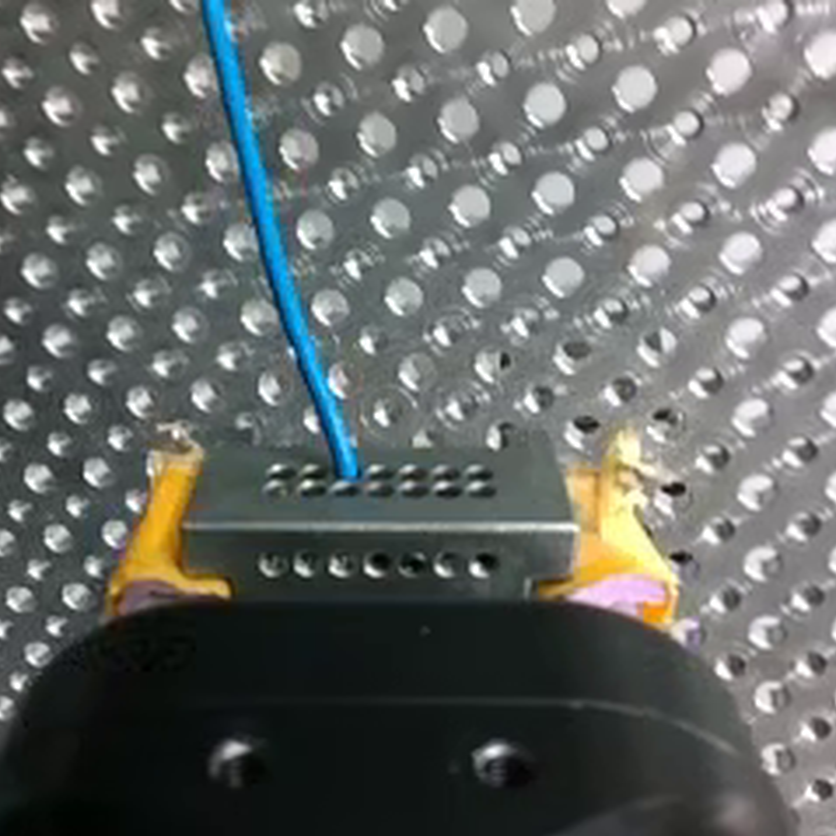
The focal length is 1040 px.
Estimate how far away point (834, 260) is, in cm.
23.8
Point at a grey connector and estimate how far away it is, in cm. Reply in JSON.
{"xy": [372, 533], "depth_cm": 11.3}
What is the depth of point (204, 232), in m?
0.272
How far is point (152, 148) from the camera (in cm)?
26.8
